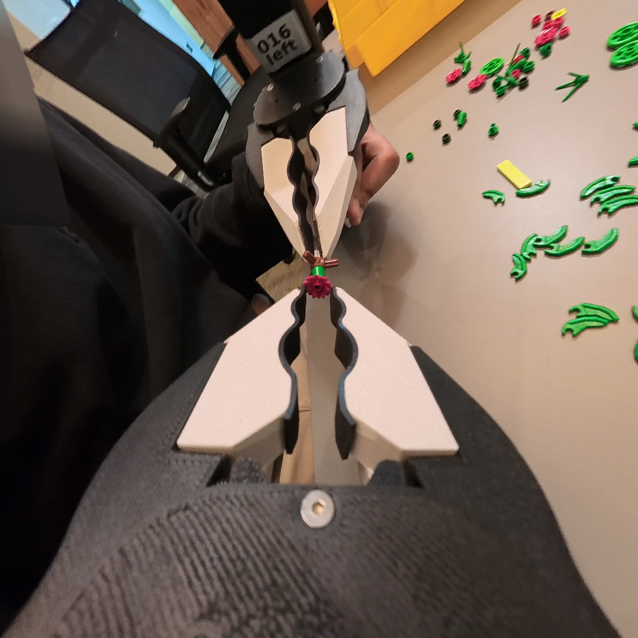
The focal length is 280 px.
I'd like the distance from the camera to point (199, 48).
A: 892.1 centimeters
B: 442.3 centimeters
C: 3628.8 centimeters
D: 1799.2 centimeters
B
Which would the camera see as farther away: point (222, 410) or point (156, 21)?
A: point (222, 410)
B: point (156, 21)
B
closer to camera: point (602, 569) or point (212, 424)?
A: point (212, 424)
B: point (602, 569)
A
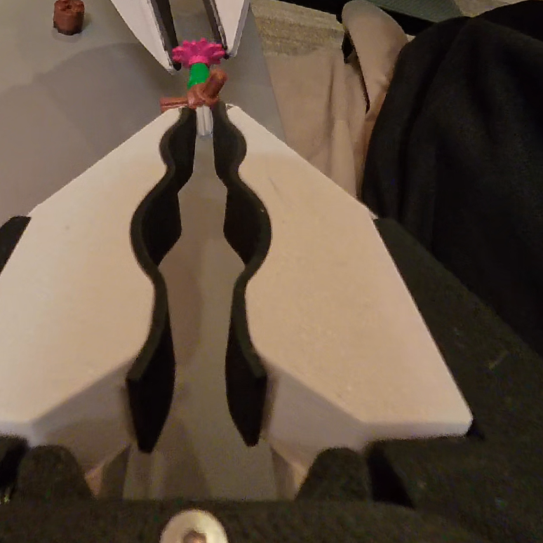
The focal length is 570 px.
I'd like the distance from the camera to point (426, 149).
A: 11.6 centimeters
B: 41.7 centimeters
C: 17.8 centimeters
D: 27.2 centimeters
D
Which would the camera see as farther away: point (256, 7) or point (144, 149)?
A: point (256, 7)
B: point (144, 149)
A
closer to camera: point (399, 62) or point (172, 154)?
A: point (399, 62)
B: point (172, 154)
B
